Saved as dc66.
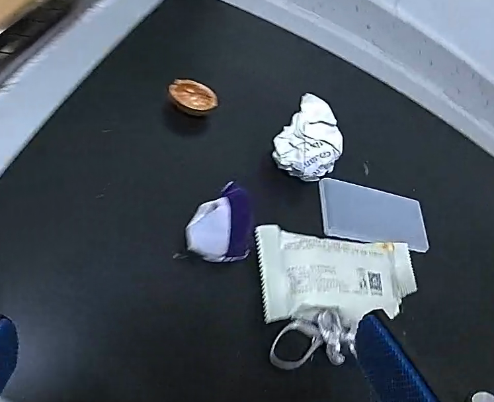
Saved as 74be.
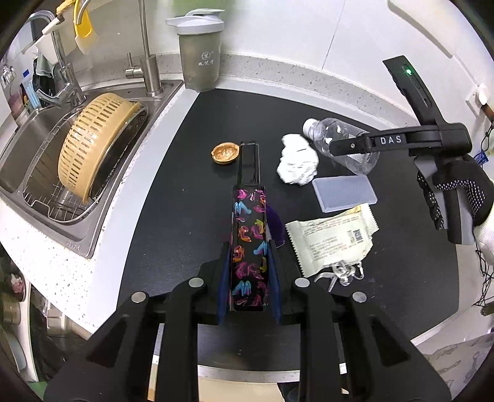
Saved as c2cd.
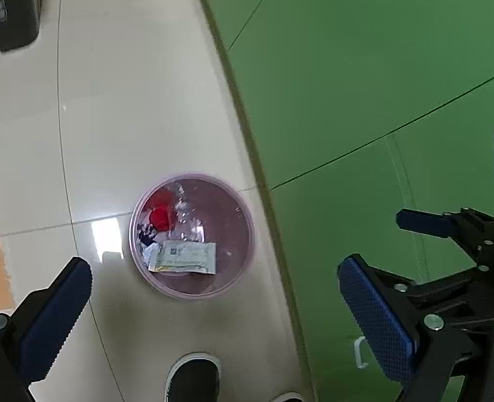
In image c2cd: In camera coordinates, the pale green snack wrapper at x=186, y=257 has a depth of 612 millimetres.
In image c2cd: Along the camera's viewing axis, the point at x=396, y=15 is 314 millimetres out.
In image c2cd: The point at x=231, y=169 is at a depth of 753 millimetres.
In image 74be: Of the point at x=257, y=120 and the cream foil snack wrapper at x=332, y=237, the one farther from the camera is the point at x=257, y=120.
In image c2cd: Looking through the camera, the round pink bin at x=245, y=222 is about 527 millimetres away.
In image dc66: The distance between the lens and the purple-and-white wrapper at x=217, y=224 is 244 millimetres.
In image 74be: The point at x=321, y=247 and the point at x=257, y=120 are 232 millimetres apart.
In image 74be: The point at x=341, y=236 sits 191 millimetres from the camera.
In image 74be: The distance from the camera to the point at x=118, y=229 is 193 millimetres.
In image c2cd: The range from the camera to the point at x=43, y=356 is 65 millimetres.
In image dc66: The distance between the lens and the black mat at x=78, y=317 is 211 millimetres.
